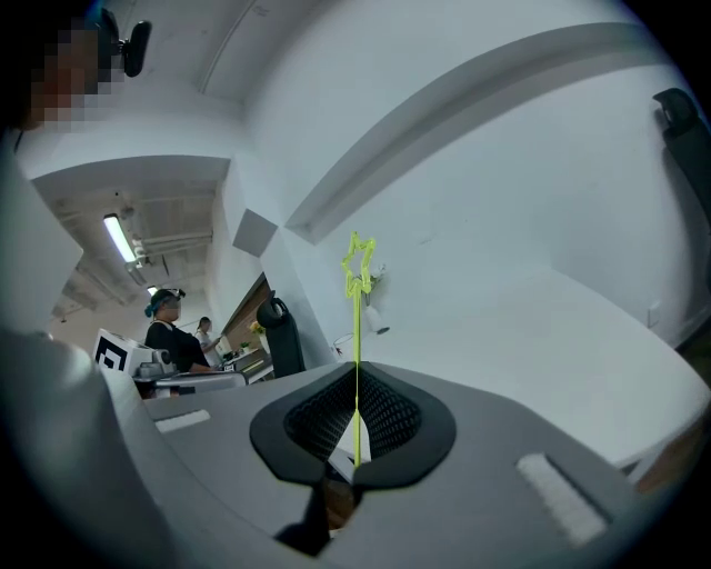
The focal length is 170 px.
For point 223,323 and point 248,347, how much farther from the camera is the first? (Unit: cm) Round it. Digits only. -> 74
Estimate how far from the lens point 469,238 is. (Unit: cm) Round it. Digits only. -> 52
camera to point 302,220 distance pls
(Unit: cm) Round it. Digits only. -> 91
Figure out whether point 298,196 or point 208,230 is nearer the camera. -> point 298,196
Need depth of point 300,209 from the camera. (Unit: cm) Round it. Digits only. -> 79
Using depth, how far is point 300,209 from point 302,220? (Unit: cm) Round it. Digits only. -> 12
